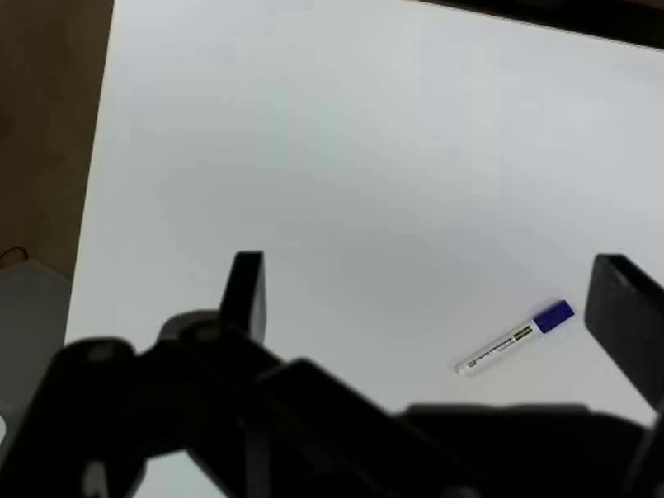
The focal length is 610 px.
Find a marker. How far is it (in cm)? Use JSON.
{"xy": [558, 313], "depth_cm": 61.6}
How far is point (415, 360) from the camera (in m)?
0.660
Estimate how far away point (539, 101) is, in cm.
58.9
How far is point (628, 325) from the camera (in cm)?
14.1
